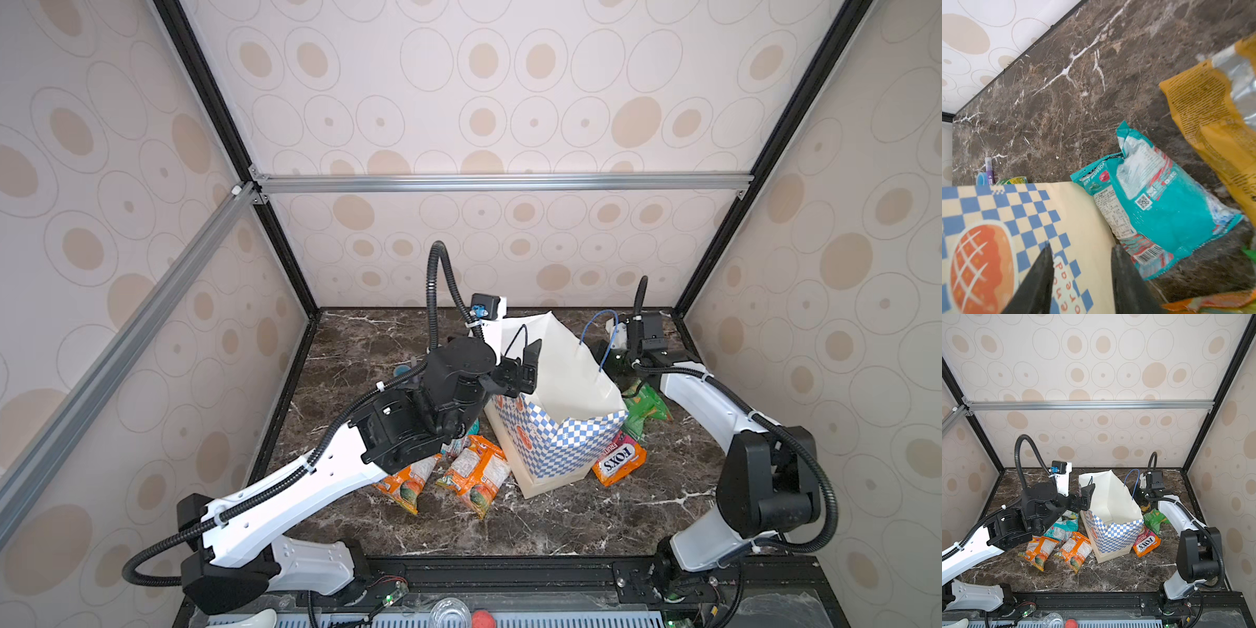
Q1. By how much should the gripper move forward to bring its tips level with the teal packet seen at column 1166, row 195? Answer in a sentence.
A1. In the gripper's forward direction, the gap from the tips to the teal packet seen at column 1166, row 195 measures 7.3 cm.

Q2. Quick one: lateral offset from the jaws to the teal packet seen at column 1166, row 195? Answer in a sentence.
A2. I need to move sideways to line up with the teal packet seen at column 1166, row 195, and the move is 8.3 cm right.

